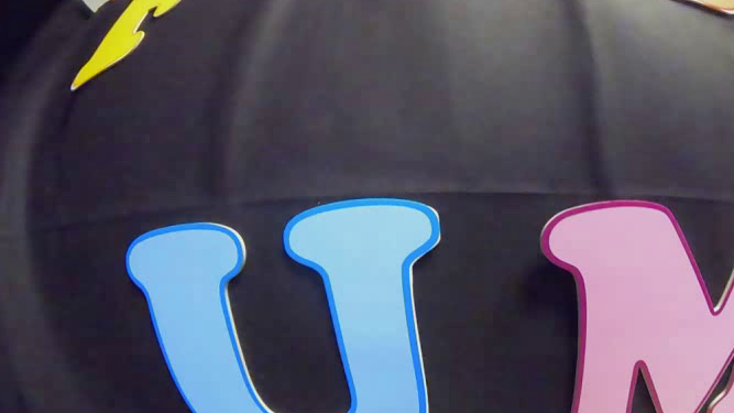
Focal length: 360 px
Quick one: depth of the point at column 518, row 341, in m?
About 0.252 m
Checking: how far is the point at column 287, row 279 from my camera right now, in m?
About 0.299 m
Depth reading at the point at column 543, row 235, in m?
About 0.256 m
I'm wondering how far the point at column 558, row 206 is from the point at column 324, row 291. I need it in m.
About 0.214 m
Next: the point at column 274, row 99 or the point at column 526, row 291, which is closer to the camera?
The point at column 526, row 291
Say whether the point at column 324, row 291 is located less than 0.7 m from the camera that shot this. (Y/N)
Y
